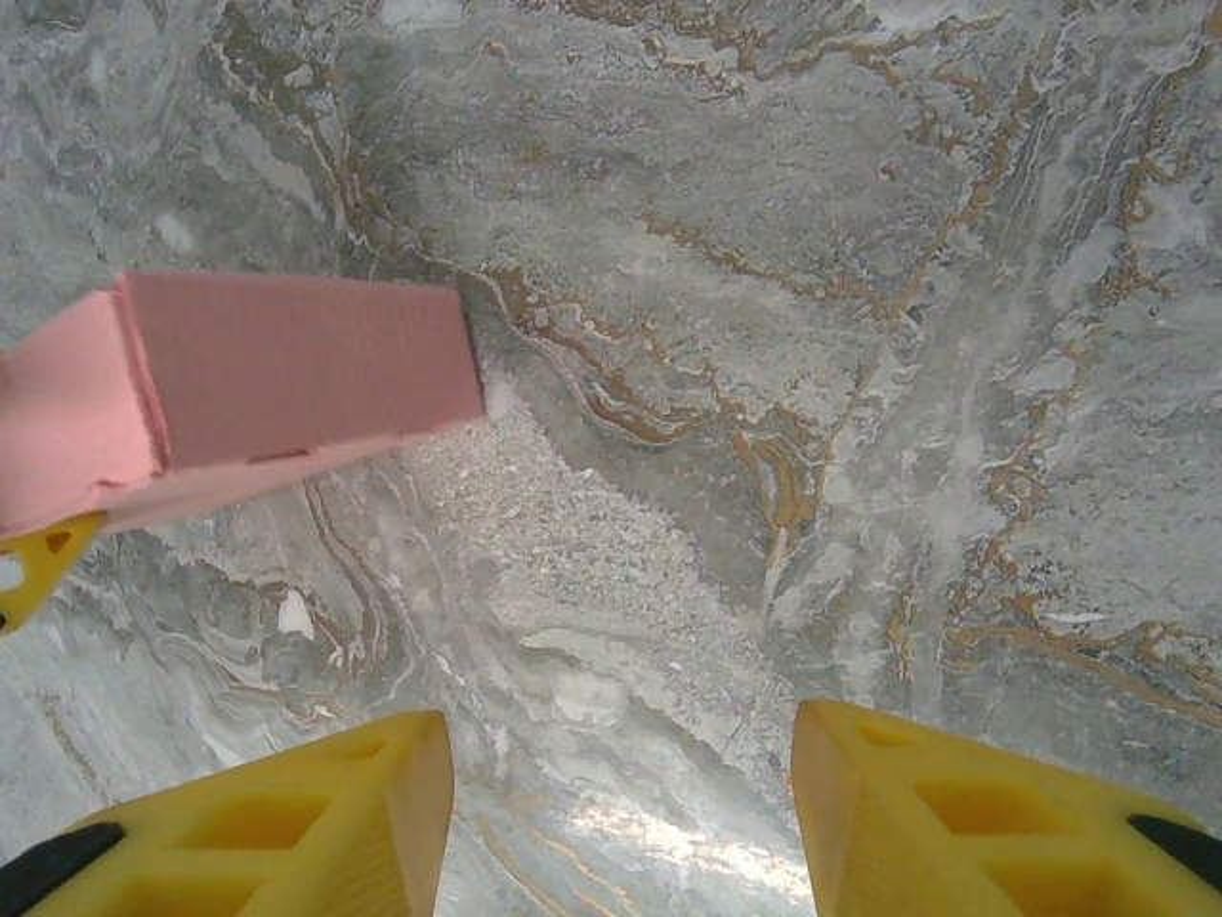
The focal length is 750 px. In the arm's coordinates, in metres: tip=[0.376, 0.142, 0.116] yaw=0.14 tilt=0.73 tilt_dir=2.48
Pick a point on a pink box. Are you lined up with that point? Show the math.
Pink box: pixel (180, 396)
Where the gripper would land if it went straight down: (837, 625)
Error right in the image: about -0.103 m
Error up in the image: about 0.053 m
Image right, in the arm's axes = (cos(yaw), sin(yaw)) = (cos(0.14), sin(0.14)) = (0.990, 0.140)
Image up, in the arm's axes = (-sin(yaw), cos(yaw)) = (-0.140, 0.990)
Move = error right * image right + error up * image up = -0.103 * (0.990, 0.140) + 0.053 * (-0.140, 0.990) = (-0.109, 0.038) m
Target = tip + move = (0.376, 0.142) + (-0.109, 0.038) = (0.267, 0.180) m
Length of the move = sqrt((-0.109)^2 + 0.038^2) = 0.115 m
Lined up (within 0.02 m)? 0.115 >= 0.02, so no
